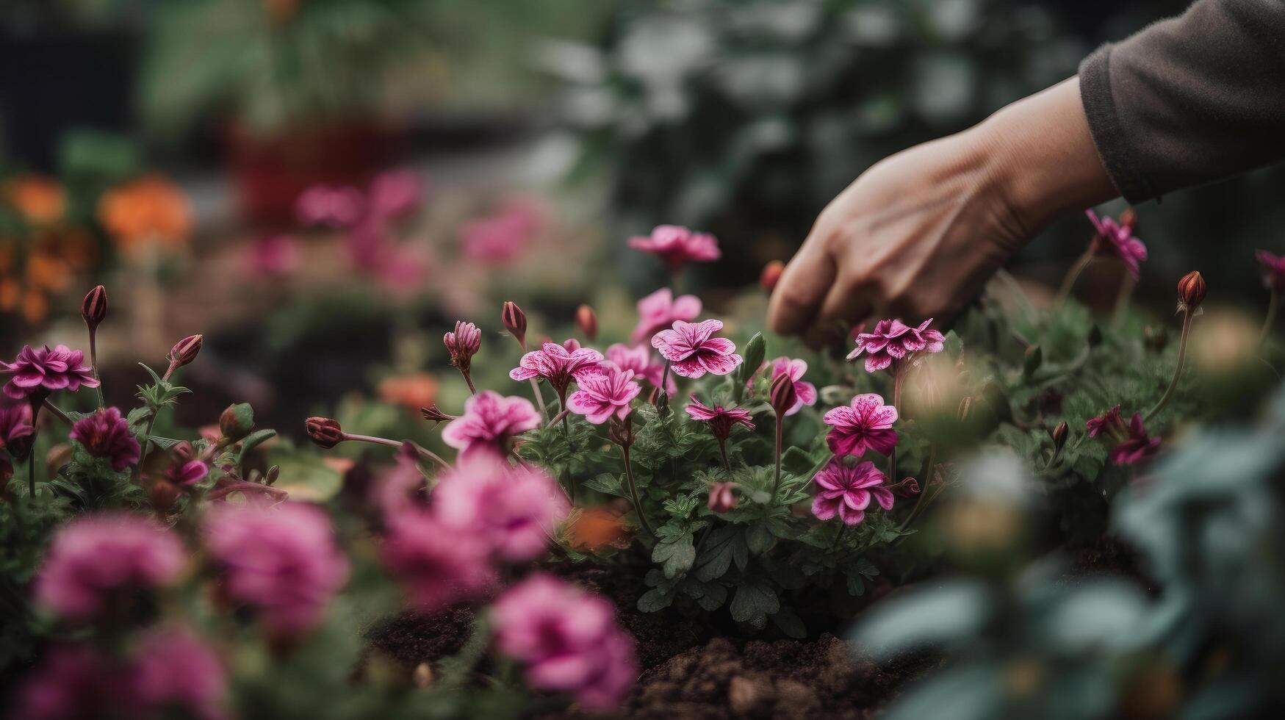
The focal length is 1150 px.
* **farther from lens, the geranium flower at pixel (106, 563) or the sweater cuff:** The sweater cuff
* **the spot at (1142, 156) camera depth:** 63.7 cm
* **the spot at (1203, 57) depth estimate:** 62.2 cm
